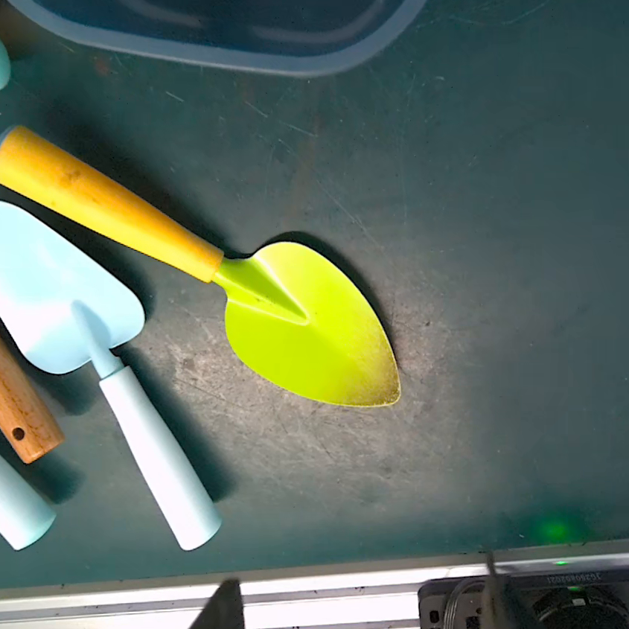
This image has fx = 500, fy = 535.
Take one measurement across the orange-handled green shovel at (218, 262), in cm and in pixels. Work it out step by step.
Physical size ~ 18.5 cm
Opposite edges: (79, 160), (399, 395)
Apparent size = sqrt((399 - 79)**2 + (395 - 160)**2) = 397 px
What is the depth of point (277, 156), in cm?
24.4
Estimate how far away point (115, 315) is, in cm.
26.7
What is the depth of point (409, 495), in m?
0.310
